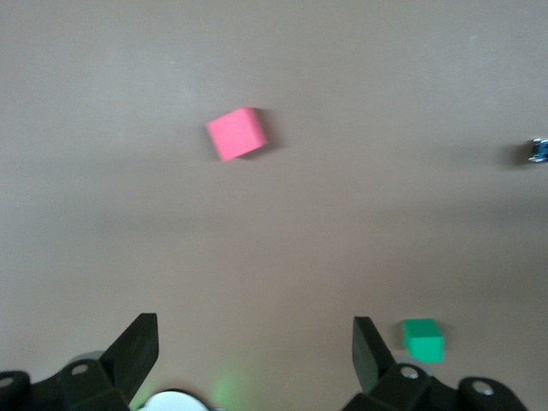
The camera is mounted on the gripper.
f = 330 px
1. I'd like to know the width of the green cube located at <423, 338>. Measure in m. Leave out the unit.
0.060
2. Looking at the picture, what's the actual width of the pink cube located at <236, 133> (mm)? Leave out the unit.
71
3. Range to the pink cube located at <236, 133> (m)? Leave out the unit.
0.470
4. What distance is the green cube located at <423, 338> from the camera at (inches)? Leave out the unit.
21.0
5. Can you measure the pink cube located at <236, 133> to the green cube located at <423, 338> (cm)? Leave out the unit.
43.7
